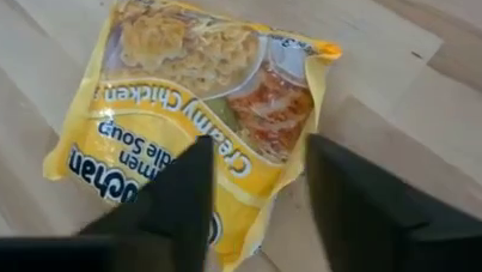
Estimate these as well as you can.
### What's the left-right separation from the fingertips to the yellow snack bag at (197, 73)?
26 millimetres to the left

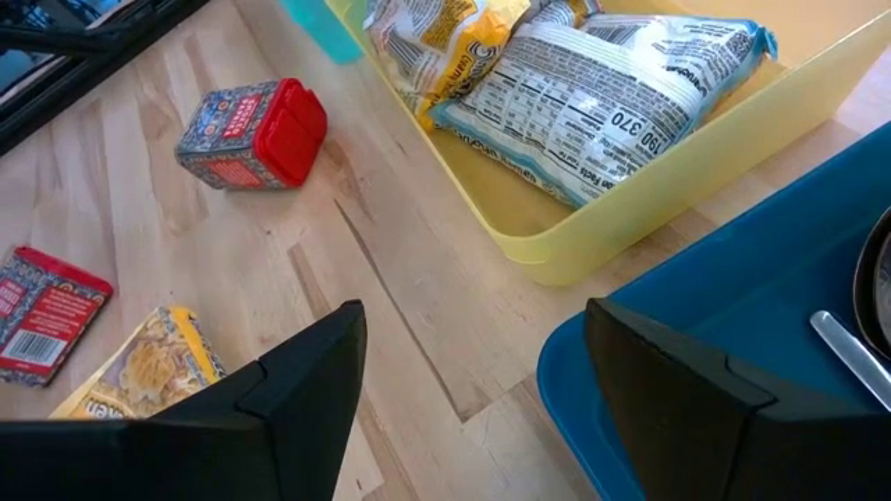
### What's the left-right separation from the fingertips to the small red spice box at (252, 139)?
130 millimetres to the left

